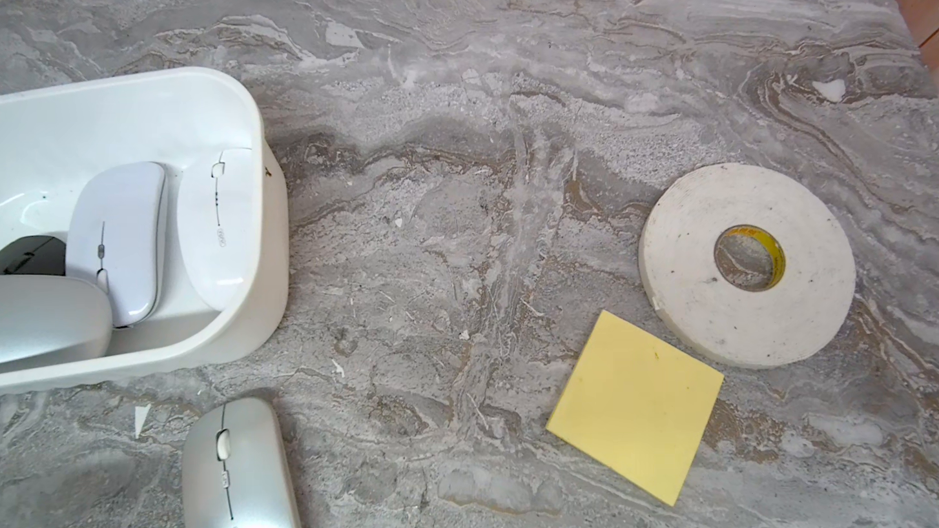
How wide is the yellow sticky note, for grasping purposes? approx. 7.7 cm
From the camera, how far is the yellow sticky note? approx. 24.6 cm
